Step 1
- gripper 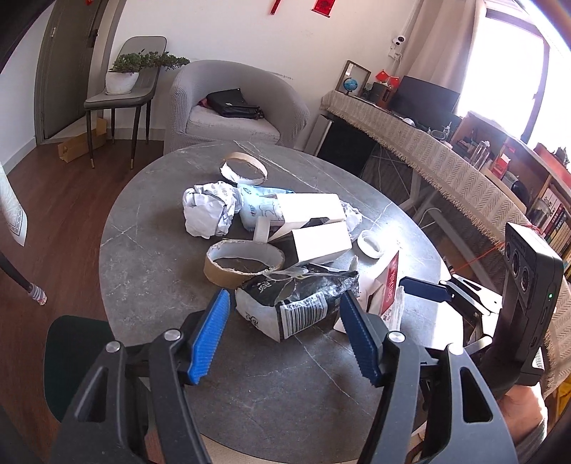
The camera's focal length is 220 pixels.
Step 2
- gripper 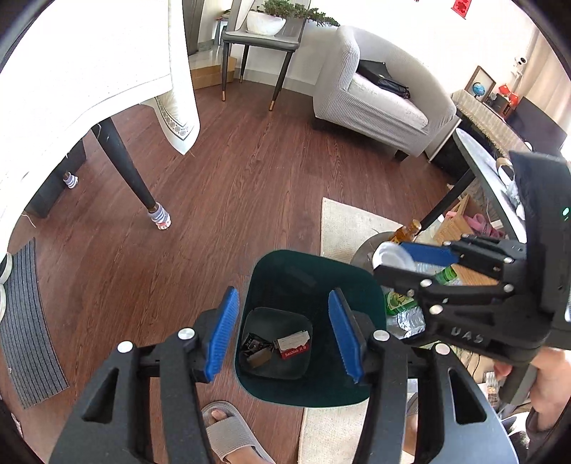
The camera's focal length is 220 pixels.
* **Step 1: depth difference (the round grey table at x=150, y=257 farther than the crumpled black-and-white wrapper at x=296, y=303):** 1.6 inches
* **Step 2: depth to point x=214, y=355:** 2.9 inches
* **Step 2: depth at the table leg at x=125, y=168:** 14.1 inches
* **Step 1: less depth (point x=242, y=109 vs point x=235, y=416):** point x=235, y=416
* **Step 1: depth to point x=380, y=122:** 40.2 inches
